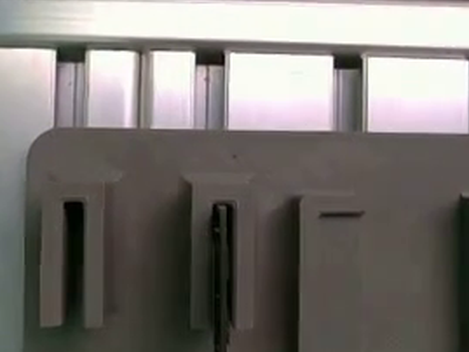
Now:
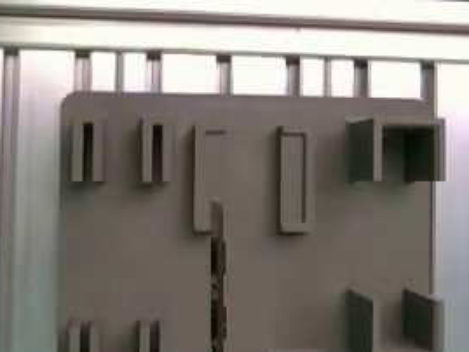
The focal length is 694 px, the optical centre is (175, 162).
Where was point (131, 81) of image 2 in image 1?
[166, 104]
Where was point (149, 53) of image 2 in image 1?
[200, 50]
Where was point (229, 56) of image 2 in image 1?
[359, 56]
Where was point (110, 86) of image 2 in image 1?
[125, 116]
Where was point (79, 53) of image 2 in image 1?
[64, 52]
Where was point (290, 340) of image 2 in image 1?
out of view
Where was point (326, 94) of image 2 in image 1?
out of view
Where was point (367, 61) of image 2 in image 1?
out of view
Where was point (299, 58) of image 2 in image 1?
out of view
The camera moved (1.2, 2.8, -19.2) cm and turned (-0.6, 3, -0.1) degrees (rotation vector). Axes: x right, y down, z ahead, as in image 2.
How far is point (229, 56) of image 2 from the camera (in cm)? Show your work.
Same point in image 1: (359, 56)
Lens distortion: small
With the camera's turn undone = (359, 56) rotated by (0.6, -3, 0.1) degrees = (321, 50)
Shift in x = 321 - 229 = 92 px
Pixels from centre = 321 - 175 = 146 px
Depth = (focal length * move right - pixels from centre * move ahead) / shift = (694 * 1.2 - 146 * (-19.2)) / 92 = (832.8 - (-2803.2)) / 92 = 3636 / 92 = 39.5 cm
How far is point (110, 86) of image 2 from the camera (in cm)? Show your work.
Same point in image 1: (125, 116)
Lens distortion: small
With the camera's turn undone = (125, 116) rotated by (0.6, -3, 0.1) degrees = (88, 108)
Shift in x = 88 - 110 = -22 px
Pixels from centre = 88 - 175 = -87 px
Depth = (focal length * move right - pixels from centre * move ahead) / shift = (694 * 1.2 - (-87) * (-19.2)) / (-22) = (832.8 - 1670.4) / (-22) = -837.6 / (-22) = 38.1 cm
